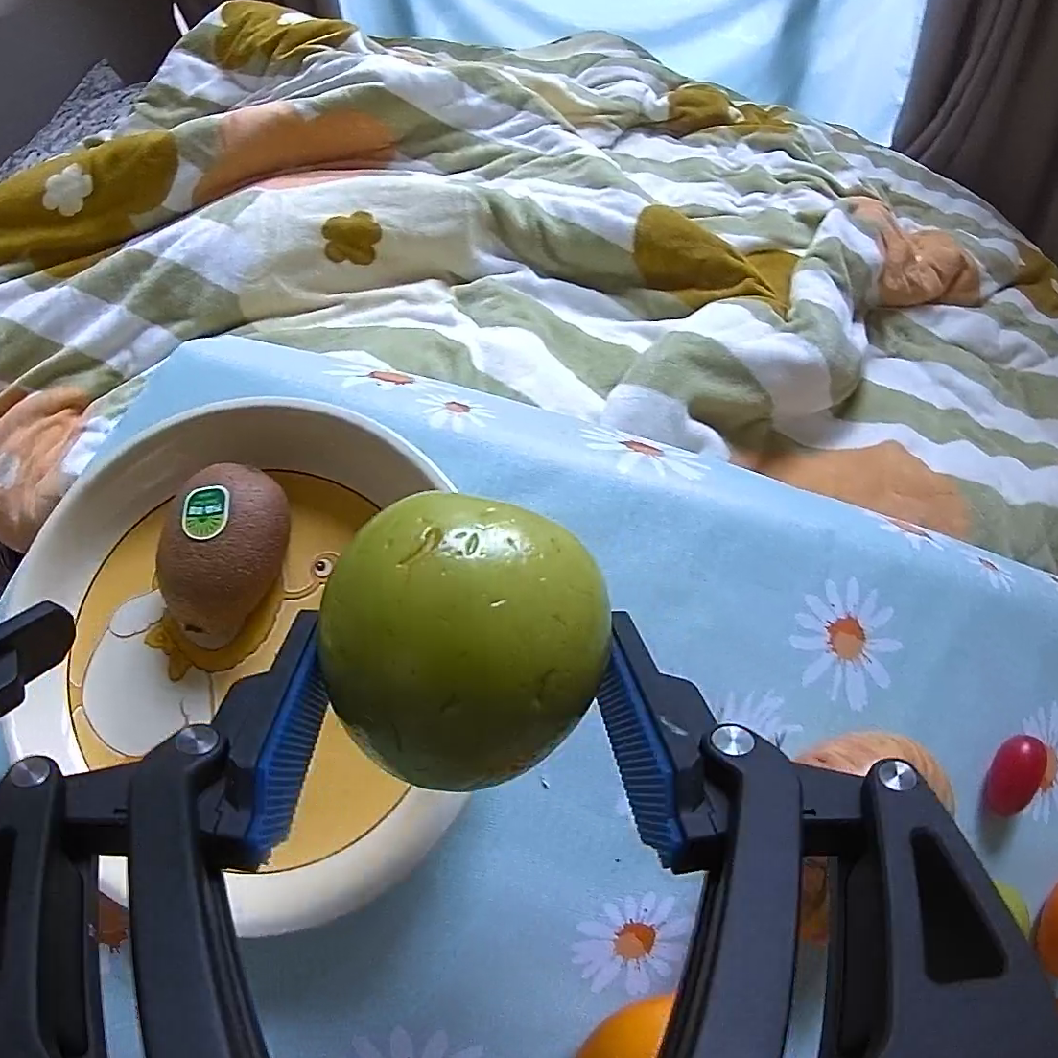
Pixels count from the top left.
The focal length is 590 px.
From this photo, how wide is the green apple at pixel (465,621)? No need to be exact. 2 in.
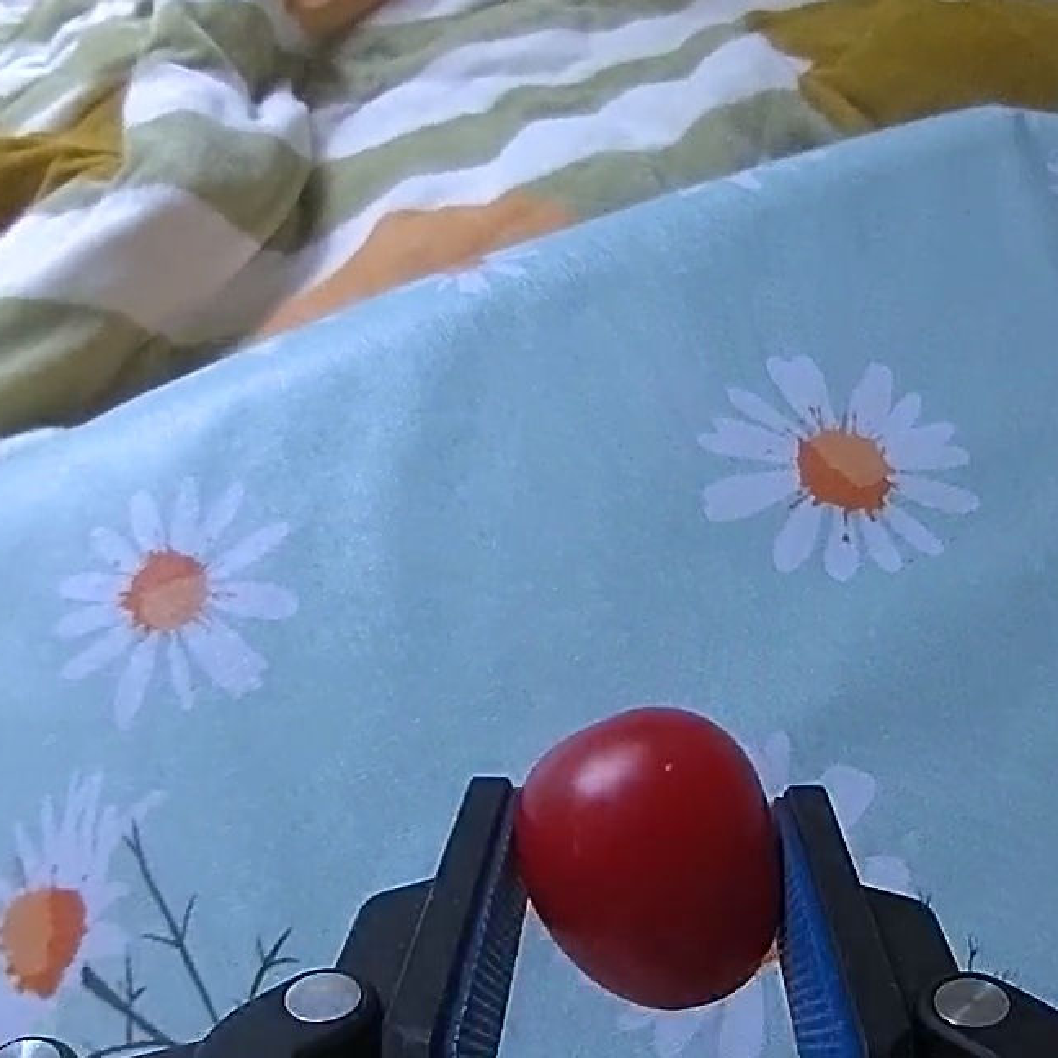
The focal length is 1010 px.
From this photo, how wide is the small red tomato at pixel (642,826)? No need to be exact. 1 in.
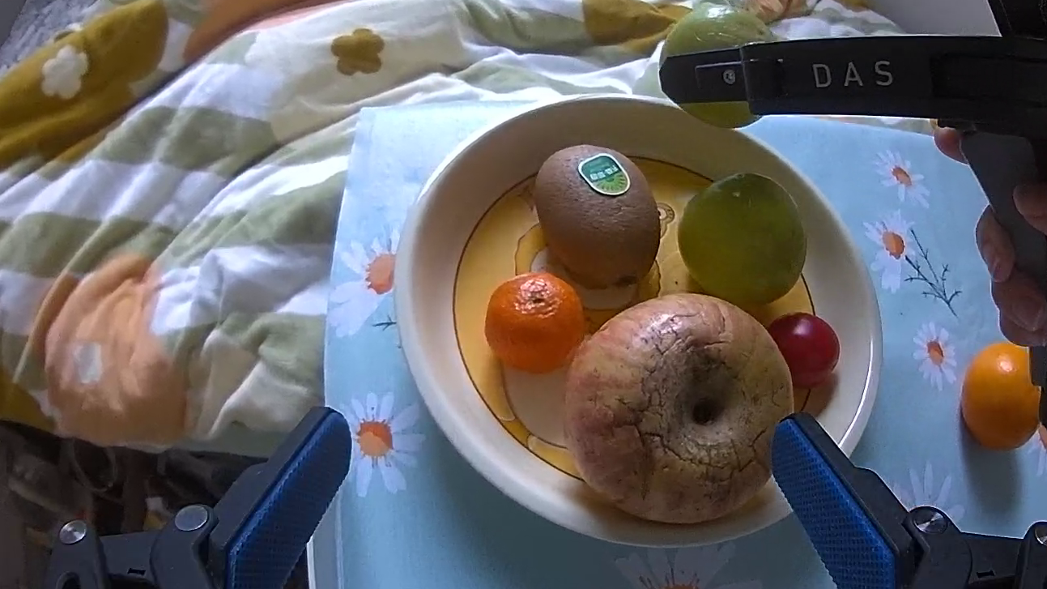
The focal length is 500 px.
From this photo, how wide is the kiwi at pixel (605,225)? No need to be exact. 2 in.
